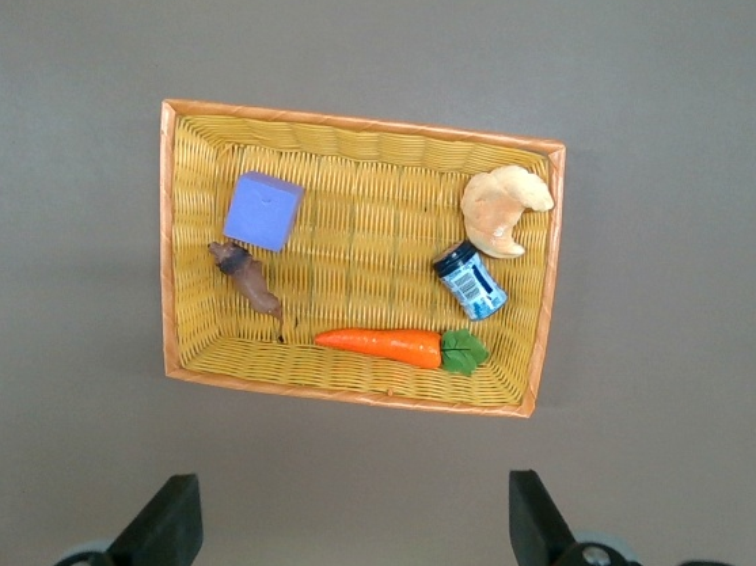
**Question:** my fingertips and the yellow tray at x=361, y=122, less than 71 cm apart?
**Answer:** yes

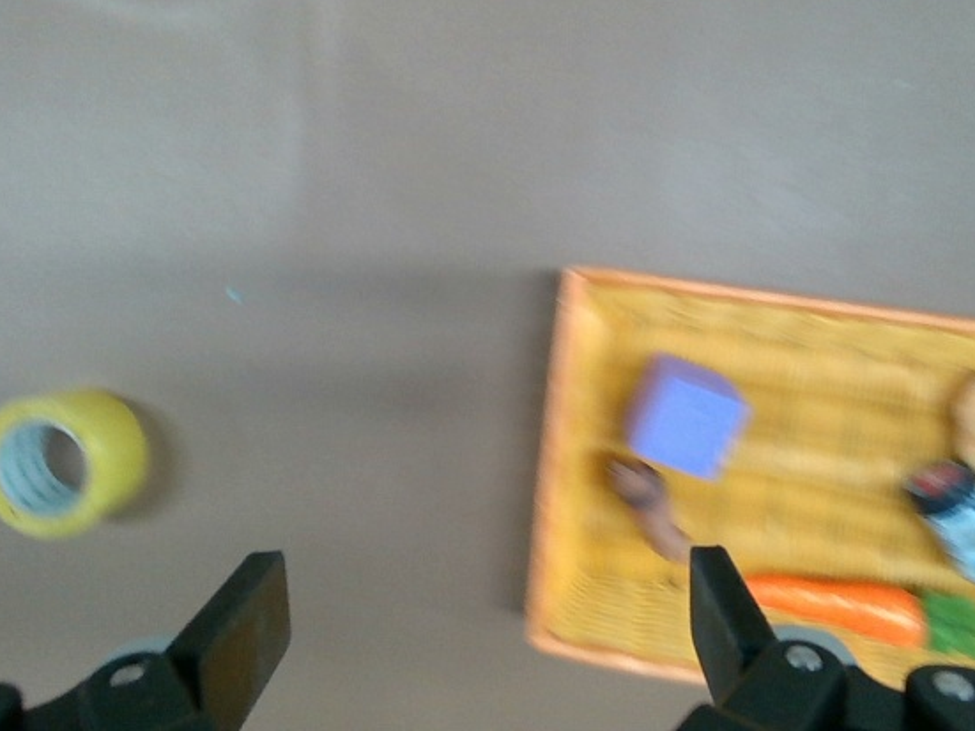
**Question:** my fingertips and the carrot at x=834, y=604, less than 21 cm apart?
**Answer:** no

